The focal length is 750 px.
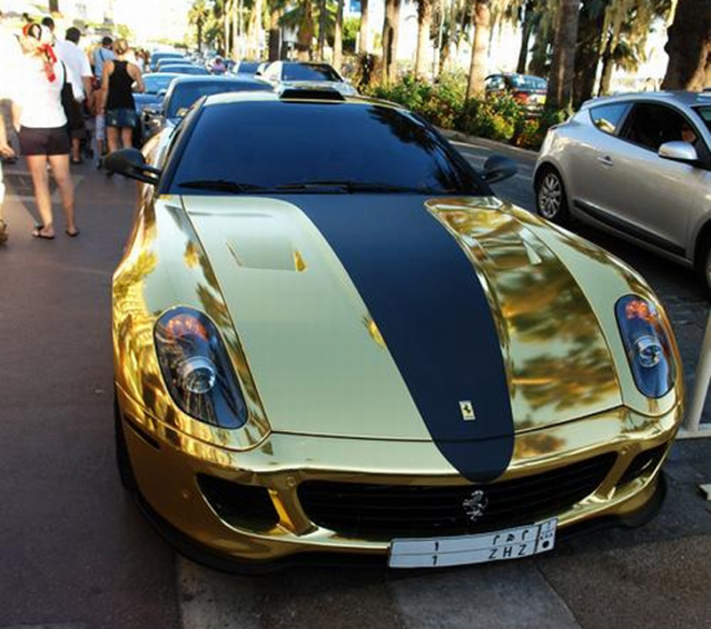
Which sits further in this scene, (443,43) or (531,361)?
(443,43)

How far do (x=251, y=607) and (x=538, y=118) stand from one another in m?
14.1

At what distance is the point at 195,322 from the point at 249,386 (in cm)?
33

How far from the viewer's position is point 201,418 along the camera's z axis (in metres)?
2.24

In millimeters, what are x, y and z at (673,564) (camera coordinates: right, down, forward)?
(1149, 905, 2723)

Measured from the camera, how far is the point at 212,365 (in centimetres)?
234

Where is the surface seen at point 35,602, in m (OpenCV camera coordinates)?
(-1.01, 0.91, 2.38)

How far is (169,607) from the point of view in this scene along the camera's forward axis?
2.40 meters

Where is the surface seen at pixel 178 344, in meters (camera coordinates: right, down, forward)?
(-0.57, 0.10, 2.40)

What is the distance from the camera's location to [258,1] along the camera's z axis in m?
59.3

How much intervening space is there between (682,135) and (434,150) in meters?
3.05

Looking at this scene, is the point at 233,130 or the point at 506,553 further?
the point at 233,130

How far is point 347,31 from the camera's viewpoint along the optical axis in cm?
7750

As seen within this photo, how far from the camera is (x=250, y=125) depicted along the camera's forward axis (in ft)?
12.8

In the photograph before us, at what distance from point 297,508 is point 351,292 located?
84 centimetres

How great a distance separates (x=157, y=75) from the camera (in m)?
17.3

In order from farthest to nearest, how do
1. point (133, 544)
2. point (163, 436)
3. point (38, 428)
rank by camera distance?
point (38, 428) > point (133, 544) > point (163, 436)

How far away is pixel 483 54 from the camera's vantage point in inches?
755

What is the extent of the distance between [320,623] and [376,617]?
0.59 ft

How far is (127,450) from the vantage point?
2576mm

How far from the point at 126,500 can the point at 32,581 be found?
1.67ft

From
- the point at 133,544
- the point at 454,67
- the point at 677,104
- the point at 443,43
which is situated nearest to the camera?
the point at 133,544

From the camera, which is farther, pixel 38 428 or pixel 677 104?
pixel 677 104
